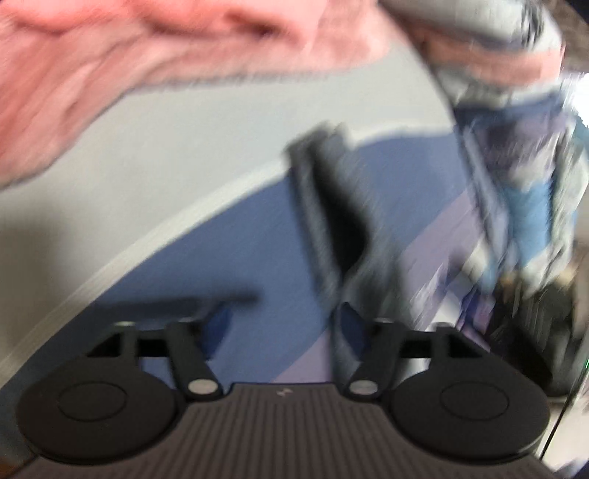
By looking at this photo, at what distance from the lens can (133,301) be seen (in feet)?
0.474

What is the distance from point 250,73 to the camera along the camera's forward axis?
18.1 centimetres

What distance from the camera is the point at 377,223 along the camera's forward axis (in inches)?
10.54

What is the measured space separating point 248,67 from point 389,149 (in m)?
0.205

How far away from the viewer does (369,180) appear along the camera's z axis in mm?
274

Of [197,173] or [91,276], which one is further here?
[197,173]

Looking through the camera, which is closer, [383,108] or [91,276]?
[91,276]

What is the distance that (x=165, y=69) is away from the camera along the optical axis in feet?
0.450

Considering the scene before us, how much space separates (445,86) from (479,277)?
0.491m

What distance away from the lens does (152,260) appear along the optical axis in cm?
15.2

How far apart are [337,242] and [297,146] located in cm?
9.0

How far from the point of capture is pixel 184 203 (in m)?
0.163

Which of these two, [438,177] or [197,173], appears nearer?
[197,173]

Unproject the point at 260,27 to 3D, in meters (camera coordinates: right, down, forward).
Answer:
(-0.014, -0.162, 0.159)

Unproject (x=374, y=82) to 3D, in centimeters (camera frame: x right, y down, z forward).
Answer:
(12.1, -20.4, 29.0)

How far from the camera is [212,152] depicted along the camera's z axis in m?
0.172

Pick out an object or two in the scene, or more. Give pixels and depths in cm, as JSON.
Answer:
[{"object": "striped sheet", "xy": [235, 258], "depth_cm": 18.7}, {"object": "pink garment", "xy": [110, 62], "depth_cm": 10.3}]

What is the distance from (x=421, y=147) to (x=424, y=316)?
0.262 metres
